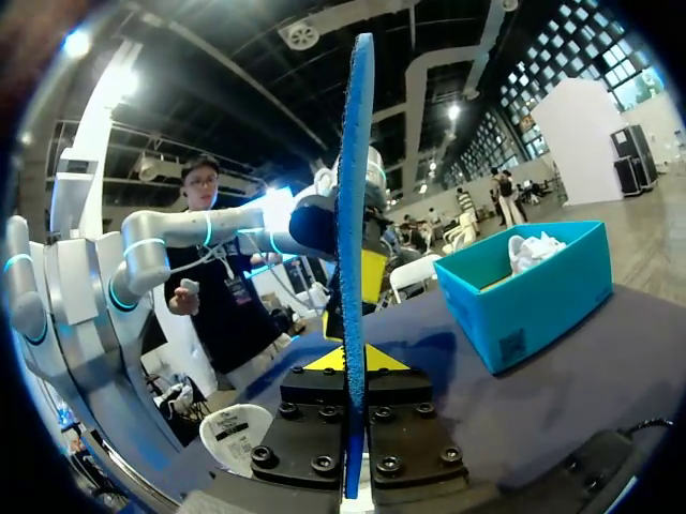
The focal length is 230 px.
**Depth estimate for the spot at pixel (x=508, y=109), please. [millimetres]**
4467

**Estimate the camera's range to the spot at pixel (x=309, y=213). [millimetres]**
257

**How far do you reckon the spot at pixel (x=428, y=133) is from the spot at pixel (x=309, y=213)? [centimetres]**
789.0

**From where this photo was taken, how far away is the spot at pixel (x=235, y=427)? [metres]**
0.133

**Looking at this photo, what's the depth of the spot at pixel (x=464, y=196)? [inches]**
235.3

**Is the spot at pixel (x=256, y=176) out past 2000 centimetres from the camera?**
no

